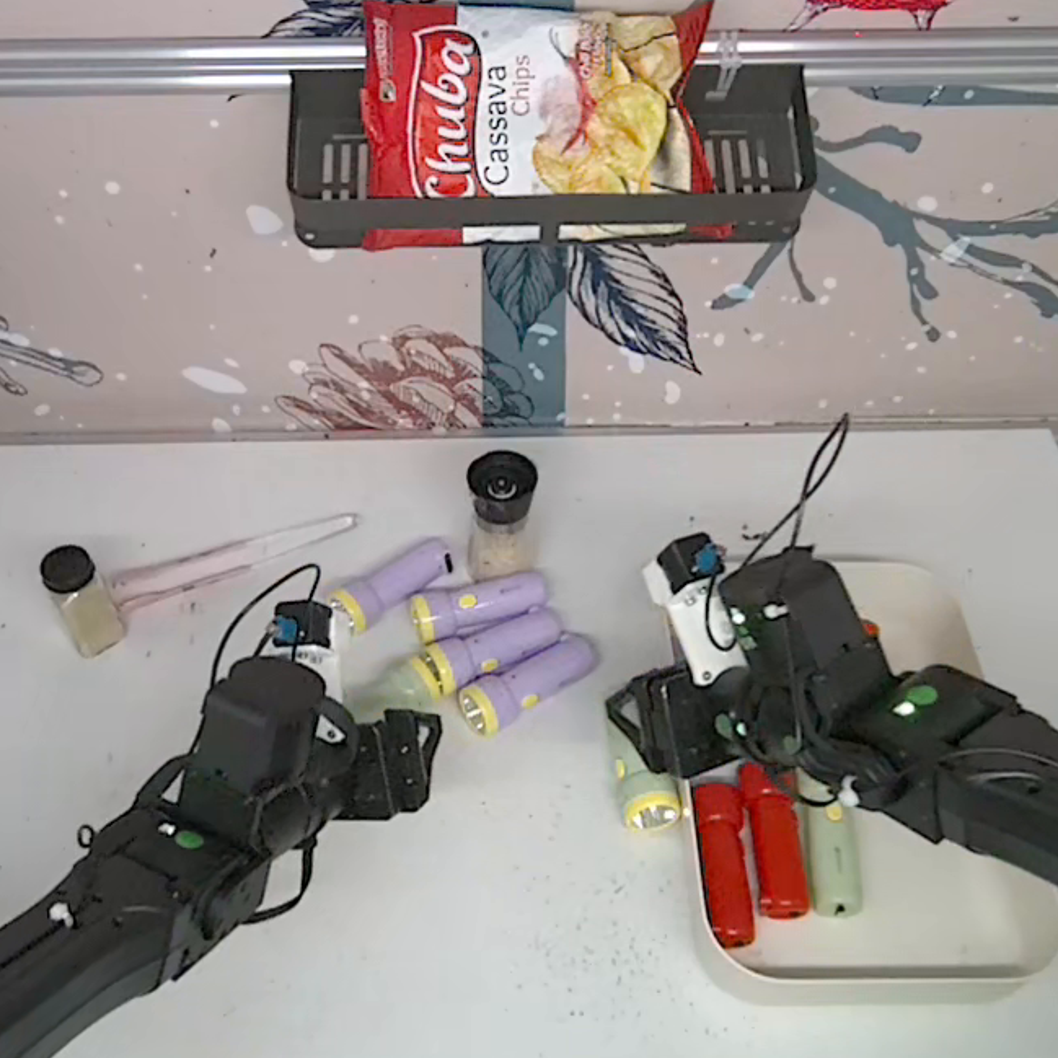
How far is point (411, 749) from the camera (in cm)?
77.7
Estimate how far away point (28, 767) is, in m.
1.000
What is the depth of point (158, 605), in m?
1.099
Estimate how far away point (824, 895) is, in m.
0.885
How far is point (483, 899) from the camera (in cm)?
91.4
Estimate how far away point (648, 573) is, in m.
0.782
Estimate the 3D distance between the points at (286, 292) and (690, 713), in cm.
62.0
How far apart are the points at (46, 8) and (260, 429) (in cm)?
46.6
